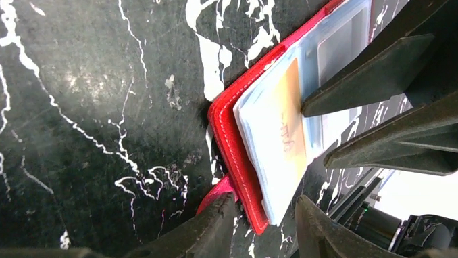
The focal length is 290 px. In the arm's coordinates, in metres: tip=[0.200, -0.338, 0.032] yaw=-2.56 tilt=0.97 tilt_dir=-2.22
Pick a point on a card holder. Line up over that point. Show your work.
Card holder: pixel (227, 142)
Where the gripper would land: (243, 190)
Error right in the picture ≈ -0.007 m
Error up in the picture ≈ 0.032 m
Picture right, in the arm's axes = (cos(yaw), sin(yaw)) = (cos(-2.56), sin(-2.56)) = (-0.836, -0.549)
Picture up, in the arm's axes = (-sin(yaw), cos(yaw)) = (0.549, -0.836)
Move = error right × picture right + error up × picture up = -0.007 × (-0.836, -0.549) + 0.032 × (0.549, -0.836) = (0.023, -0.023) m
Goal = tip + move = (0.200, -0.338) + (0.023, -0.023) = (0.223, -0.361) m
Length of the move = √(0.023² + (-0.023)²) = 0.033 m
Already lined up (within 0.02 m)? 0.033 ≥ 0.02, so no
